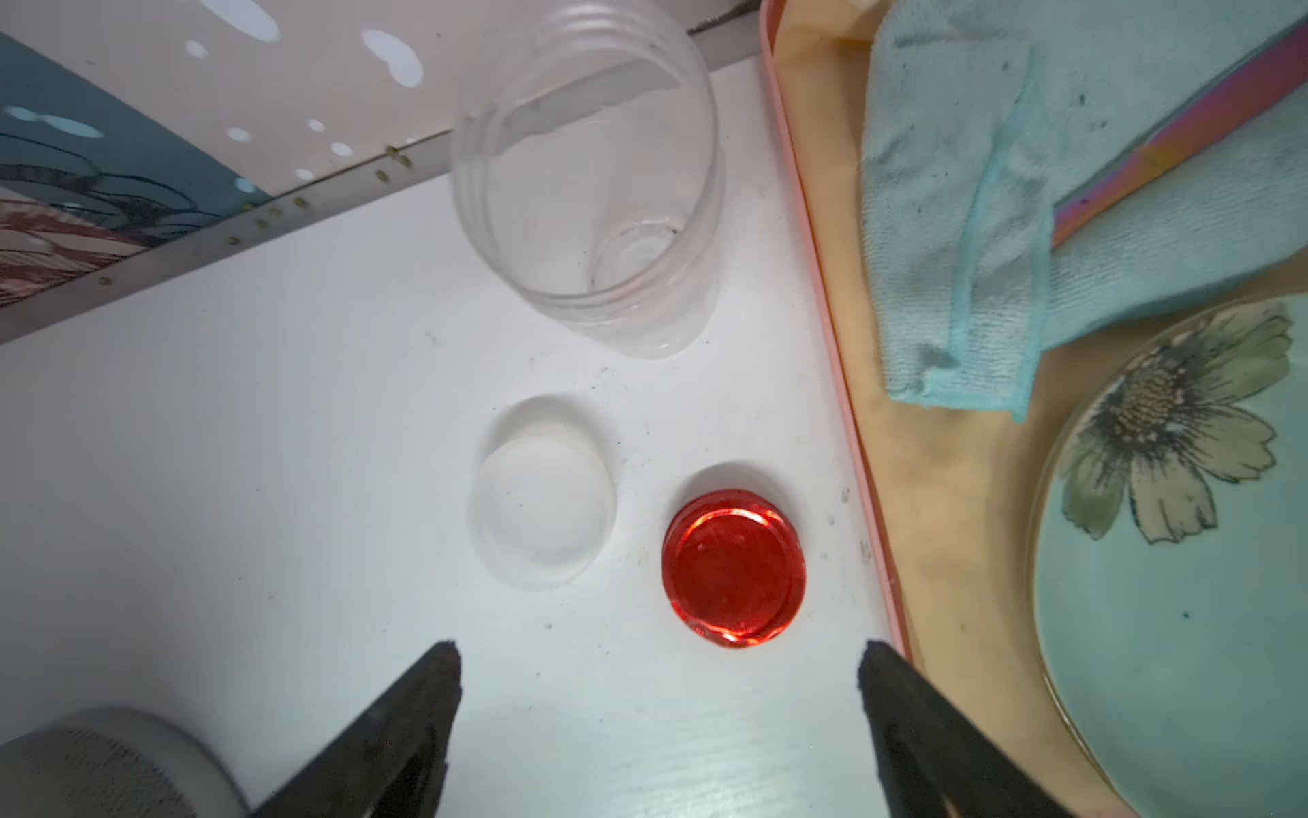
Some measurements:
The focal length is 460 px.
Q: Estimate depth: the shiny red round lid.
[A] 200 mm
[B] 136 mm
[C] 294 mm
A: [A] 200 mm
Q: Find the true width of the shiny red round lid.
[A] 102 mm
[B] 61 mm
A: [B] 61 mm
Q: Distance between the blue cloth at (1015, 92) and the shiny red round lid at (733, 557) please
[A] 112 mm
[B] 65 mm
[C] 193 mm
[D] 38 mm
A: [C] 193 mm
